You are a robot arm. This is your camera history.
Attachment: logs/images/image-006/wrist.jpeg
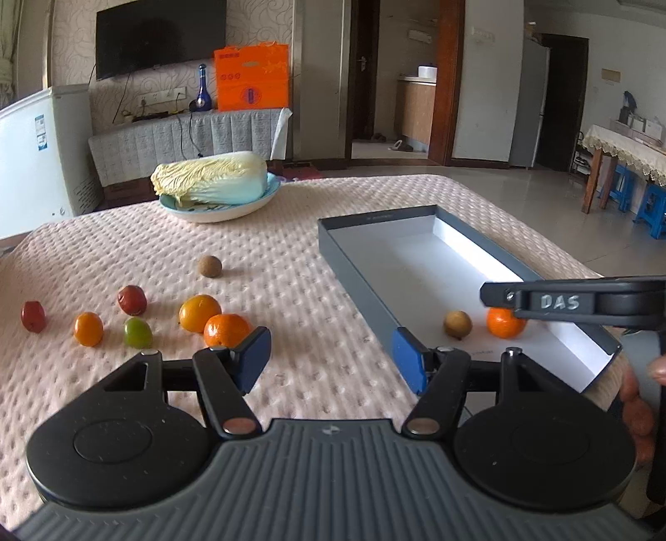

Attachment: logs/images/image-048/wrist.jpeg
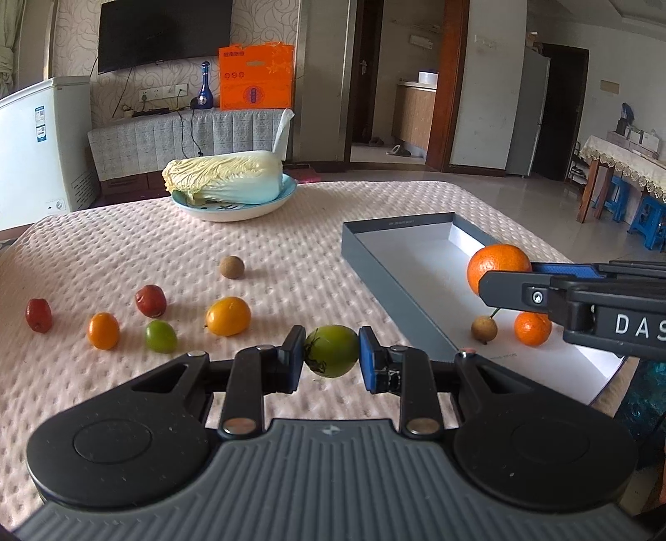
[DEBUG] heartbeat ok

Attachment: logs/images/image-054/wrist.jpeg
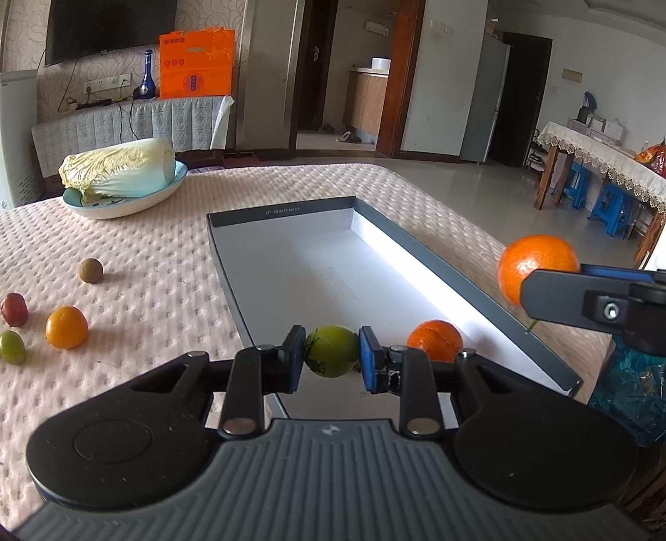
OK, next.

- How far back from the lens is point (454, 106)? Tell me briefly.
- In camera coordinates, point (454, 106) has a depth of 257.1 centimeters.
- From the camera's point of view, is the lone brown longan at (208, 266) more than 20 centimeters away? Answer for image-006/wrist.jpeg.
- Yes
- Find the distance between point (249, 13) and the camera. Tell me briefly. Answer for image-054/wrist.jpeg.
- Point (249, 13) is at a depth of 148.2 centimeters.
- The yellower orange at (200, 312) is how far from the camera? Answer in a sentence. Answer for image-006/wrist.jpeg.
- The image puts the yellower orange at (200, 312) at a depth of 24.1 centimeters.
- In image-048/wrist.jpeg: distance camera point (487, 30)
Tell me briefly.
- The image puts point (487, 30) at a depth of 192.9 centimeters.
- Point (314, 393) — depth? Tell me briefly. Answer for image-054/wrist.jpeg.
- The z-distance from the camera to point (314, 393) is 18.2 centimeters.
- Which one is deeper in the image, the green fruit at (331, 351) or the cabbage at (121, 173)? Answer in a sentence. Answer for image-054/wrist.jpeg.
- From the camera's viewpoint, the farther of the cabbage at (121, 173) and the green fruit at (331, 351) is the cabbage.
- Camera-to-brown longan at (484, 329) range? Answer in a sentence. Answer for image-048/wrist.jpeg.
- The brown longan at (484, 329) lies at roughly 24.1 centimeters from the camera.
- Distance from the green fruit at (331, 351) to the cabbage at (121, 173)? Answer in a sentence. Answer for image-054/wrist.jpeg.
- The cabbage at (121, 173) and the green fruit at (331, 351) sit about 38.3 centimeters from each other.
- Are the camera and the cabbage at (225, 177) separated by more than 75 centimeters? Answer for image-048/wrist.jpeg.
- No
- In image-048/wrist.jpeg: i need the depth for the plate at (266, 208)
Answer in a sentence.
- The distance from the camera to the plate at (266, 208) comes out to 42.8 centimeters.
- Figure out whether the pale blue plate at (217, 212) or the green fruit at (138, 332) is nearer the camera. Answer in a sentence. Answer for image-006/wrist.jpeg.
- Measured from the camera, the closer of the green fruit at (138, 332) and the pale blue plate at (217, 212) is the green fruit.
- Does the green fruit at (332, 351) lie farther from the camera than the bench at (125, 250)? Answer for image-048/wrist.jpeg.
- No
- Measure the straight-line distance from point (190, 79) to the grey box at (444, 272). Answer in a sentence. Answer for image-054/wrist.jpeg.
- The estimated distance from the grey box at (444, 272) to point (190, 79) is 165.4 centimeters.
